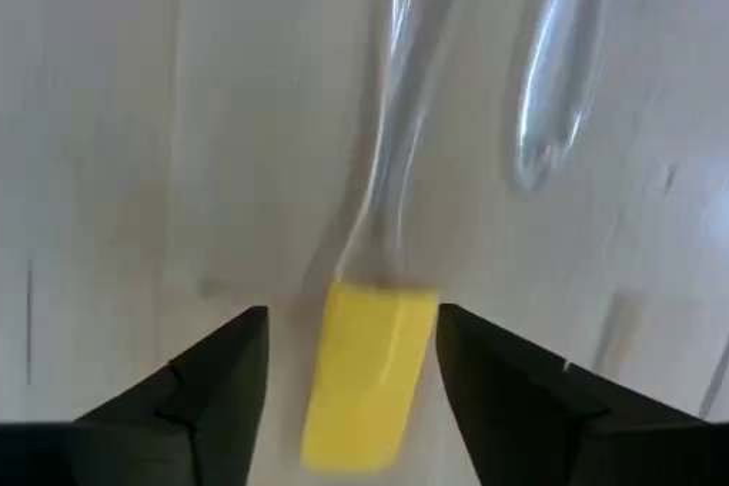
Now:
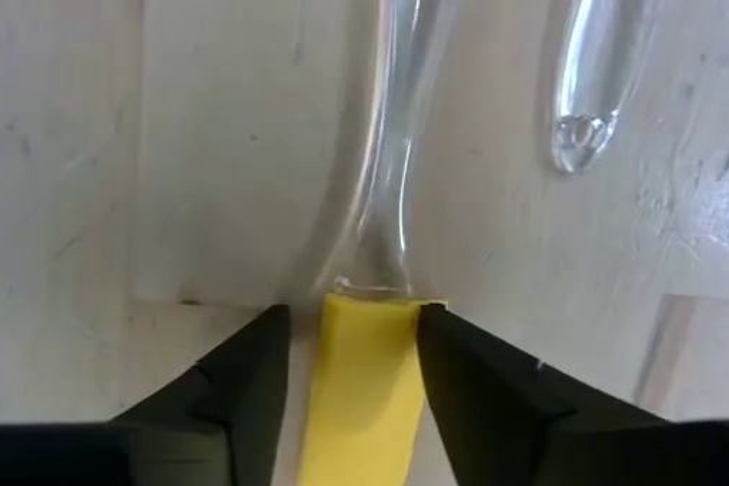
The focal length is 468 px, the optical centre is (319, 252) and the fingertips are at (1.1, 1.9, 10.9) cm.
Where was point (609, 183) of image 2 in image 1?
[564, 195]
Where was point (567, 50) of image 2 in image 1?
[526, 87]
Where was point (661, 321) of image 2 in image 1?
[613, 311]
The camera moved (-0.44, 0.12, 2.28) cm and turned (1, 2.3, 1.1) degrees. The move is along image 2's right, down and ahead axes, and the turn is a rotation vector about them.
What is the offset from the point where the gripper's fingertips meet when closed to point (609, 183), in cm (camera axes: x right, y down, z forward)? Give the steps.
Same point in image 1: (564, 195)
Lens distortion: small
With the camera's turn undone = (564, 195) rotated by (-1, -2.3, -1.1) degrees = (539, 200)
Disparity in x = 539 − 609 = -70 px
Pixels from centre = 539 − 319 = 220 px
Depth = (focal length × move right − pixels from centre × move ahead) ÷ disparity = (468 × (-0.44) − 220 × 2.28) ÷ (-70) = (-205.92 − 501.6) ÷ (-70) = -707.52 ÷ (-70) = 10.1 cm
Right of the camera = (x − centre x) × depth ÷ focal length = (609 − 319) × 10.1 ÷ 468 = 6.3 cm
Down from the camera = (y − centre y) × depth ÷ focal length = (183 − 252) × 10.1 ÷ 468 = -1.5 cm
From the fingertips = (right, down, depth) − fingertips = (6.3, -1.5, 10.1) − (1.1, 1.9, 10.9) = (5.2, -3.4, -0.8) cm
Between the fingers? no
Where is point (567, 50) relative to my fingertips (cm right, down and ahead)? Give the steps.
Same point in image 1: (526, 87)
Lens distortion: small
With the camera's turn undone = (526, 87) rotated by (-1, -2.3, -1.1) degrees = (500, 95)
Disparity in x = 500 − 567 = -67 px
Pixels from centre = 500 − 319 = 181 px
Depth = (focal length × move right − pixels from centre × move ahead) ÷ disparity = (468 × (-0.44) − 181 × 2.28) ÷ (-67) = (-205.92 − 412.68) ÷ (-67) = -618.6 ÷ (-67) = 9.2 cm
Right of the camera = (x − centre x) × depth ÷ focal length = (567 − 319) × 9.2 ÷ 468 = 4.9 cm
Down from the camera = (y − centre y) × depth ÷ focal length = (50 − 252) × 9.2 ÷ 468 = -4.0 cm
From the fingertips = (right, down, depth) − fingertips = (4.9, -4.0, 9.2) − (1.1, 1.9, 10.9) = (3.8, -5.9, -1.7) cm
Between the fingers? no
